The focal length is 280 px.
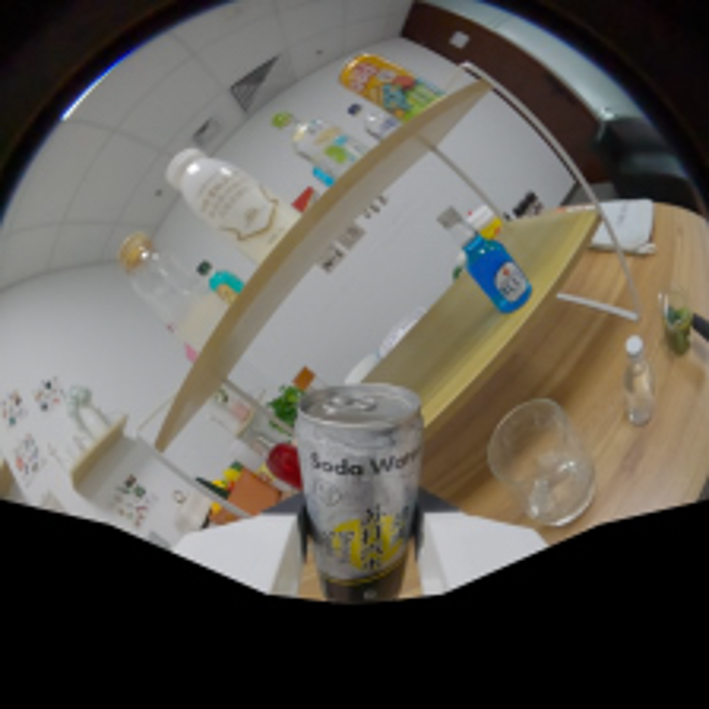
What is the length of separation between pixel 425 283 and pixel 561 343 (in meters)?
1.757

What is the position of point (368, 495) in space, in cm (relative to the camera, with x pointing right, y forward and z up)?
(0.5, 8.4, -4.6)

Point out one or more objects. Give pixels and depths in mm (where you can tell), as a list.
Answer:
- blue bottle [498,273]: 191 mm
- yellow packet [384,83]
- large white bottle [226,197]: 163 mm
- silver soda water can [359,489]
- small clear bottle [637,381]
- clear round glass [539,460]

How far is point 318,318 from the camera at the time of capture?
2.021m

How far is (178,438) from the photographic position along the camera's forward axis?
3.429 feet

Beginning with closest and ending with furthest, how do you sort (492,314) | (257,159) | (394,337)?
(492,314) < (394,337) < (257,159)

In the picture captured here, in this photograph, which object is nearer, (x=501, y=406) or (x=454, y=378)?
(x=454, y=378)

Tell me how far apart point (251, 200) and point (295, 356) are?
1.973 meters

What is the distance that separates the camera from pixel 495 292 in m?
0.204

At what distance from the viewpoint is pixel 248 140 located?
1.561 meters

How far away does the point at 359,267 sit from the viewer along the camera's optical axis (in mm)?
1925

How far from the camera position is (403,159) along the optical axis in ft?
0.687

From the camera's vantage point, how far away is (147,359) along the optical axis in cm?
120.7

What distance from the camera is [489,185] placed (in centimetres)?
173.7

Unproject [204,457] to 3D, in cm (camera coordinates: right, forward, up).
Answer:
(-69.8, 108.6, -46.9)

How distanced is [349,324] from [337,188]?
1.898m

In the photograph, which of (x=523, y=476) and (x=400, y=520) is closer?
(x=400, y=520)

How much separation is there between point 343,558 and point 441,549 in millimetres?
44
